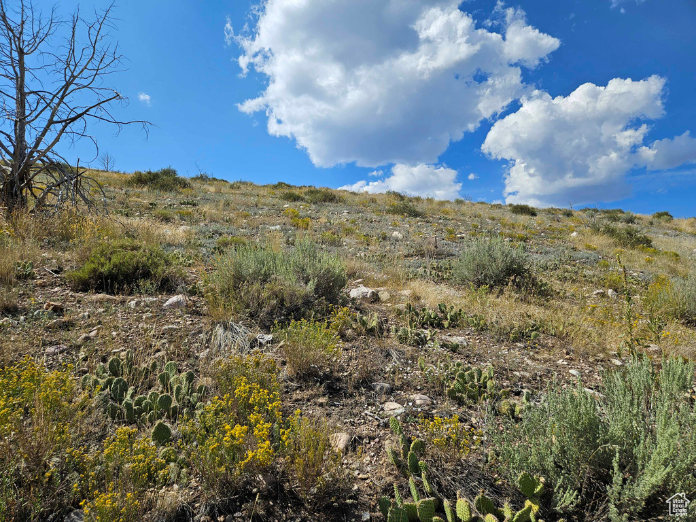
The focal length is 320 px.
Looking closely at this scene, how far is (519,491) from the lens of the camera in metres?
1.79

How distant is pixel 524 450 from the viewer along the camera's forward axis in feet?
5.94

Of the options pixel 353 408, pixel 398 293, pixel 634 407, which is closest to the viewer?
pixel 634 407

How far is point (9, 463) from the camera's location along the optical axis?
1.56 meters

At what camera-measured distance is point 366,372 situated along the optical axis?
290 cm

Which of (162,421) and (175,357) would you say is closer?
(162,421)

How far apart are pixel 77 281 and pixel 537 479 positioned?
5015 millimetres

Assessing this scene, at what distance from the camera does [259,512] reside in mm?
1641

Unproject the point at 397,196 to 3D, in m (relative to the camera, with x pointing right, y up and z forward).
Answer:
(3.20, 4.15, 20.39)

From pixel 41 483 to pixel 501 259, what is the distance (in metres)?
6.14

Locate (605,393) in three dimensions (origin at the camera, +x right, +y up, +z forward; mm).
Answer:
(1962, -1005, 2424)

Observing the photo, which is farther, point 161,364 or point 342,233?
point 342,233

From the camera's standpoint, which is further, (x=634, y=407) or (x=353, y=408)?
(x=353, y=408)

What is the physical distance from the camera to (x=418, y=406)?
2.55 metres

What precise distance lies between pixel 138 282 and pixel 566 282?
7.61 metres

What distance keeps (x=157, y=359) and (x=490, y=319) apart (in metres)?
3.77

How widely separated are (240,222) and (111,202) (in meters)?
4.47

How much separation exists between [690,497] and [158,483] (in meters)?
2.57

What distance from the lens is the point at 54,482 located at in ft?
5.27

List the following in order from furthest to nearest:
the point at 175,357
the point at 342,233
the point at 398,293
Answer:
the point at 342,233
the point at 398,293
the point at 175,357

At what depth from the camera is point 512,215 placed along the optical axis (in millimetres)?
17734

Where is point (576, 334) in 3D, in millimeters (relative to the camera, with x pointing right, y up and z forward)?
(2714, -870, 3793)

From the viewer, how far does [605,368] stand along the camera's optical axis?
3.20m
